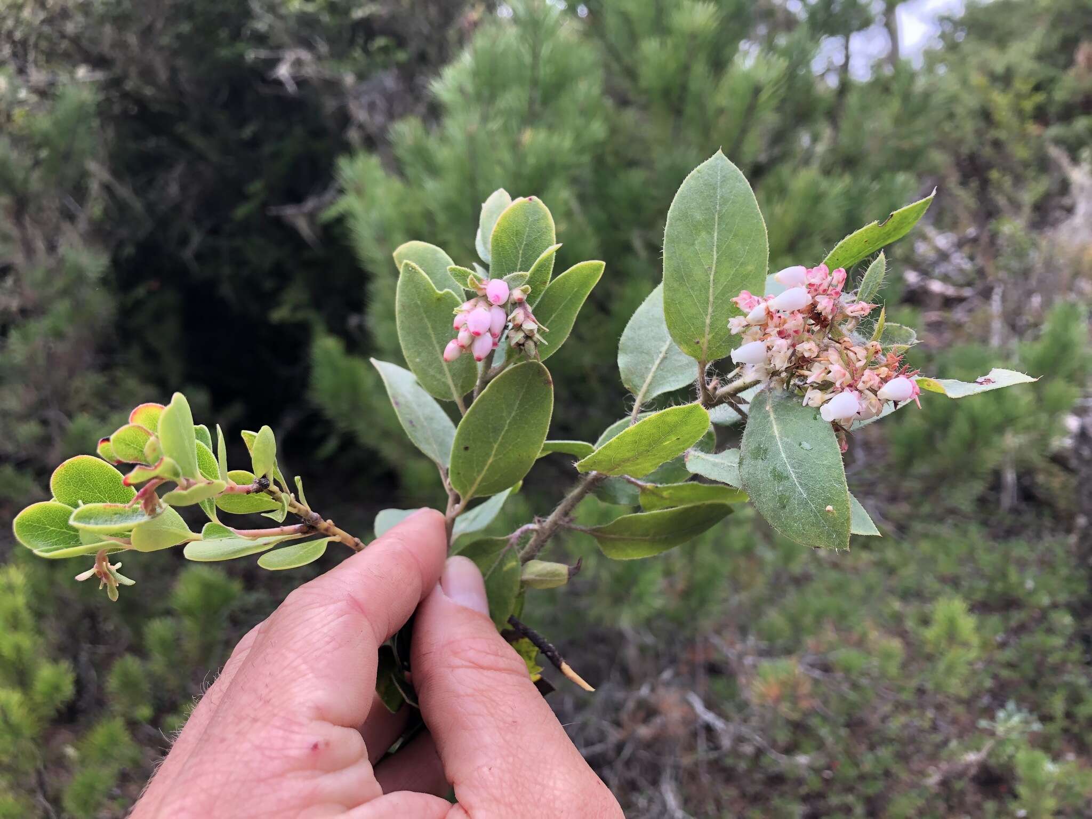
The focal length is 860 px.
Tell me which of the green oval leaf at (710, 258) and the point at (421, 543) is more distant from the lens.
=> the point at (421, 543)
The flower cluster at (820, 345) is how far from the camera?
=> 185 millimetres
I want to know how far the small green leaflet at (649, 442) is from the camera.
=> 196 millimetres
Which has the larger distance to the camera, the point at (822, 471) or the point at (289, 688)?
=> the point at (289, 688)
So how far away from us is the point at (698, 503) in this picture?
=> 229 millimetres
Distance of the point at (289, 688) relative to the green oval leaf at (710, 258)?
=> 142 millimetres
